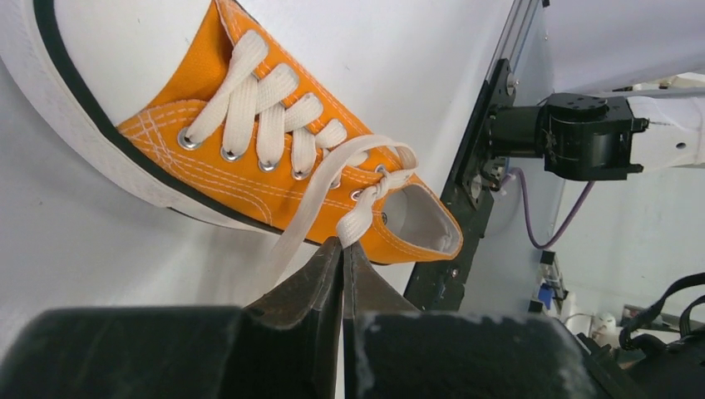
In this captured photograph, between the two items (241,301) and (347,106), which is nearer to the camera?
(241,301)

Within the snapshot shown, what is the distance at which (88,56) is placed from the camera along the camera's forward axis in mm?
103

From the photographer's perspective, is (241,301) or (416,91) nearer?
(241,301)

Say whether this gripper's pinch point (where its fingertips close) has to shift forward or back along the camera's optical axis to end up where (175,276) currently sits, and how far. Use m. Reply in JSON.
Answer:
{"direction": "forward", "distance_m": 0.022}

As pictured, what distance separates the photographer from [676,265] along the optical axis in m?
1.903

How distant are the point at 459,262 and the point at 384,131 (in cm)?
21.4

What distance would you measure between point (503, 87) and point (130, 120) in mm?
457

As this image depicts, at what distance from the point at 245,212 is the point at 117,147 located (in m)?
0.057

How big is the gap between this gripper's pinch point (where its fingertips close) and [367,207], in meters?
0.020

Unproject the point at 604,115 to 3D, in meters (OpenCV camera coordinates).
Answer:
(0.238, -0.085, 0.344)

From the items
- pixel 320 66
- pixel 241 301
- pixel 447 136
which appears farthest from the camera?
pixel 447 136

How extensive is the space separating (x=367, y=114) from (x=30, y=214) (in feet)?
0.669

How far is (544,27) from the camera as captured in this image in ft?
1.998

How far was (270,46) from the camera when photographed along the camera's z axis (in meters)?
0.146

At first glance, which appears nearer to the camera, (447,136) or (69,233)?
(69,233)

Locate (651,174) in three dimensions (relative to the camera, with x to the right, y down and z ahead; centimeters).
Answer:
(181.4, -18.3, 219.9)

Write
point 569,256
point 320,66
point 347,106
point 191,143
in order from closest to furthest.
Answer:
point 191,143 < point 320,66 < point 347,106 < point 569,256

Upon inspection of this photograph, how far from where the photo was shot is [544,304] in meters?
0.807

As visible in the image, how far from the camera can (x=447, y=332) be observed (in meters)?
0.032

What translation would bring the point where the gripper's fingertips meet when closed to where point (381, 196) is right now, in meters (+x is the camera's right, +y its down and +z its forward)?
(0.017, -0.020, 0.030)

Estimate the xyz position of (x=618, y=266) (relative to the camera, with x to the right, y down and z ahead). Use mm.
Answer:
(1492, 357, 2035)

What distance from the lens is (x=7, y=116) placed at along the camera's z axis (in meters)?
0.122

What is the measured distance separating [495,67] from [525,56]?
13.0cm

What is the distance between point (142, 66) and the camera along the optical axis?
113mm

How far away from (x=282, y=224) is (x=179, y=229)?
48mm

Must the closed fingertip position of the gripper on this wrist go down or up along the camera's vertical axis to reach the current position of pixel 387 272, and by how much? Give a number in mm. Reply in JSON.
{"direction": "down", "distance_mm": 43}

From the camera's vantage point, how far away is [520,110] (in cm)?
41.7
